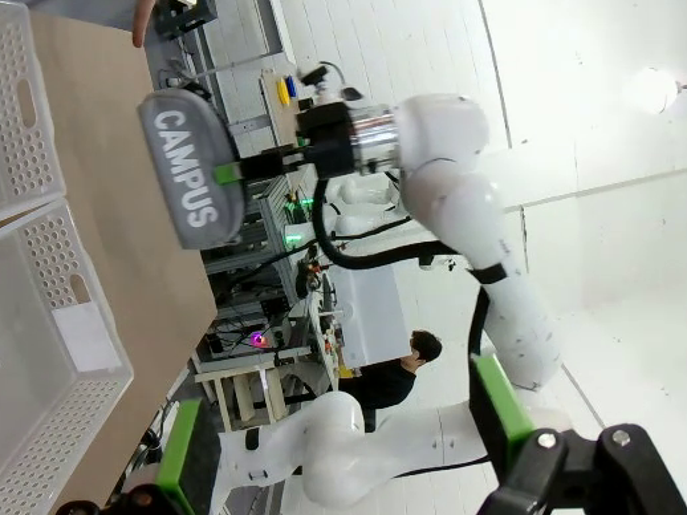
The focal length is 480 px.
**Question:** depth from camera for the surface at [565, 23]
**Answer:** 3478 millimetres

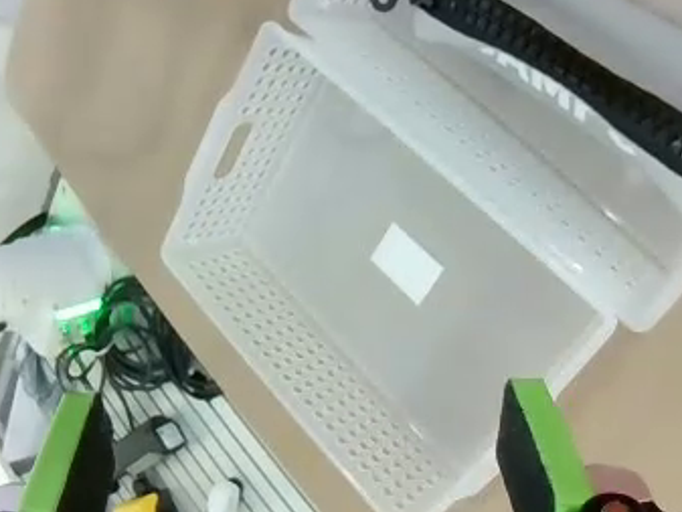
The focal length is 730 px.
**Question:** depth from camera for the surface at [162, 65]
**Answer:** 635 millimetres

